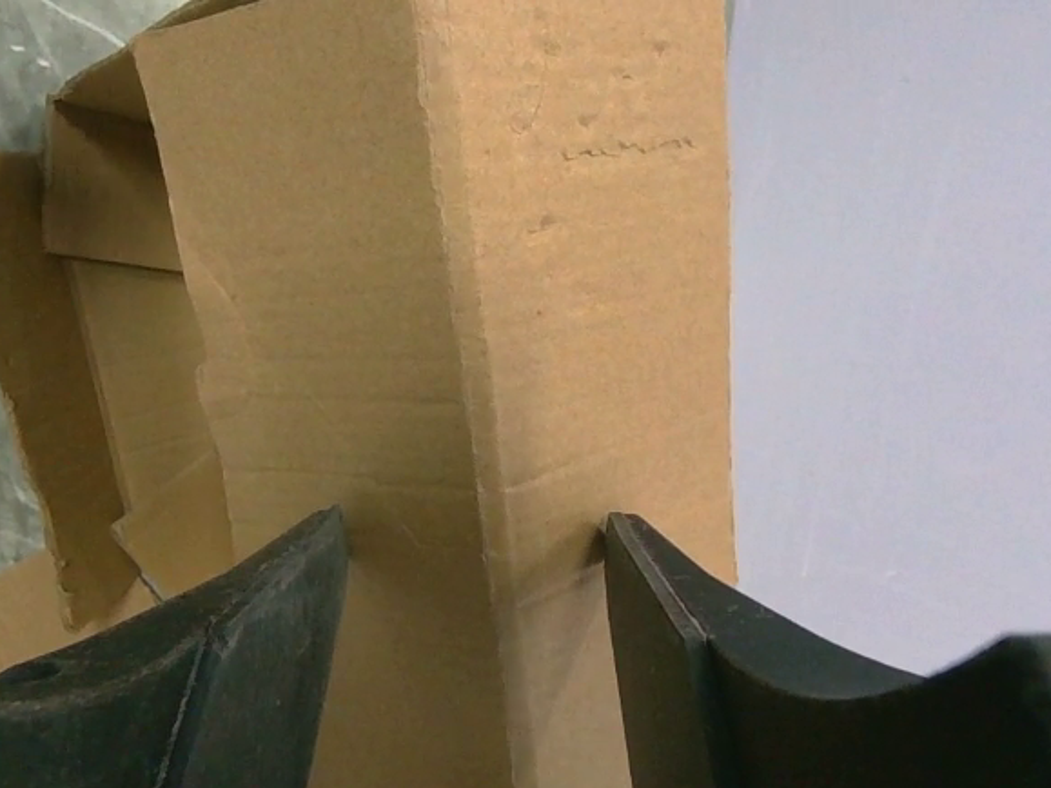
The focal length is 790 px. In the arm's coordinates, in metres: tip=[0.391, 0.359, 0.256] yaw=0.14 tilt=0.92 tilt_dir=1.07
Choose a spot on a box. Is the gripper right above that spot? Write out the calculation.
Box: at (345, 264)
Going straight down, the gripper lands at: (475, 530)
Gap right in the picture: about -0.022 m
Gap up in the picture: about 0.050 m
Picture right, in the arm's axes = (cos(yaw), sin(yaw)) = (cos(0.14), sin(0.14)) = (0.990, 0.140)
Picture up, in the arm's axes = (-sin(yaw), cos(yaw)) = (-0.140, 0.990)
Move = gap right * picture right + gap up * picture up = -0.022 * (0.990, 0.140) + 0.050 * (-0.140, 0.990) = (-0.029, 0.046) m
Target = tip + move = (0.391, 0.359) + (-0.029, 0.046) = (0.362, 0.405) m
Distance to move = sqrt((-0.029)^2 + 0.046^2) = 0.054 m
Lined up (within 0.02 m)? 0.054 >= 0.02, so no
